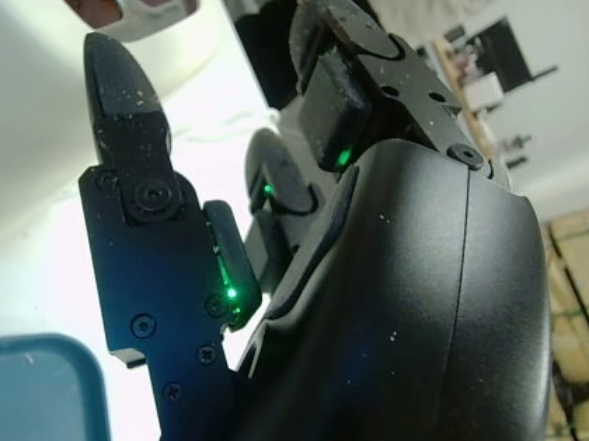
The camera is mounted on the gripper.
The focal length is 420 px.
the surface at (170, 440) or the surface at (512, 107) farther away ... the surface at (512, 107)
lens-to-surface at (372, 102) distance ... 0.10 metres
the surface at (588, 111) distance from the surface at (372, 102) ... 3.74 metres
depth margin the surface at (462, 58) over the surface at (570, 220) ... 0.55 metres
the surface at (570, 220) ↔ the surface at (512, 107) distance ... 0.97 metres
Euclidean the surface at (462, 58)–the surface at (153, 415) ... 3.85 metres
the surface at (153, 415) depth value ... 0.26 metres
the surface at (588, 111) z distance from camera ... 3.17 metres
